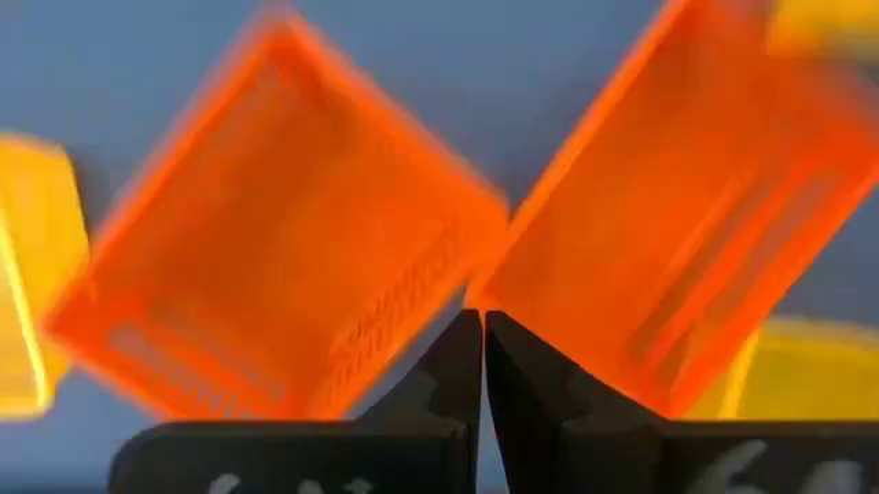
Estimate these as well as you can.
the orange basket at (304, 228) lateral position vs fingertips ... 7.7 centimeters to the left
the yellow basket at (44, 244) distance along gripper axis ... 6.7 centimeters
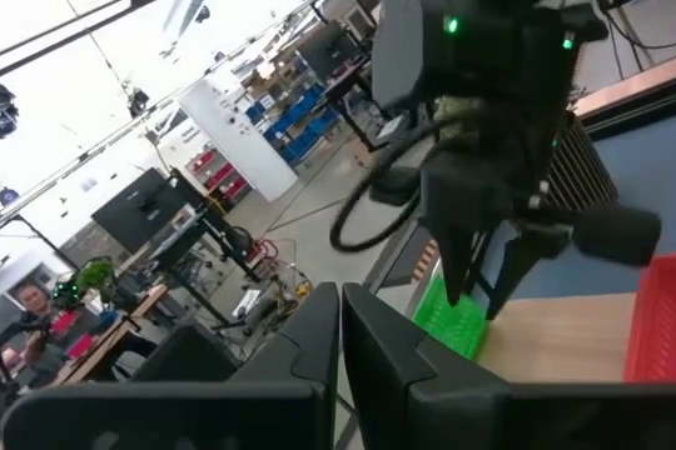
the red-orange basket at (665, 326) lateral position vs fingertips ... 21.3 centimeters to the right
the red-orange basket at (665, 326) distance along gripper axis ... 11.7 centimeters
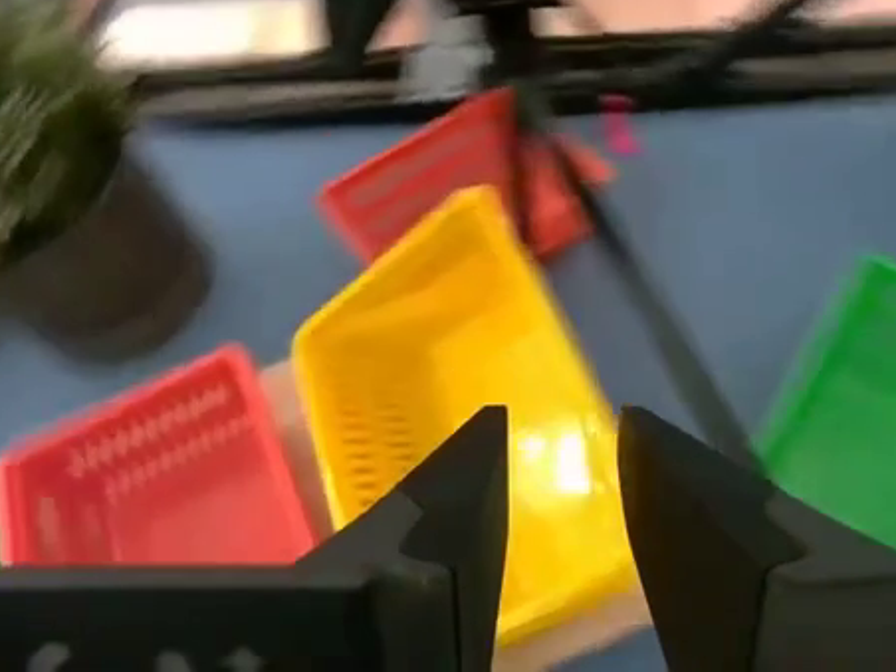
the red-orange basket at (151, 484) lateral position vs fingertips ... 18.7 centimeters to the left
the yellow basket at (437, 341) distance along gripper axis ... 20.4 centimeters
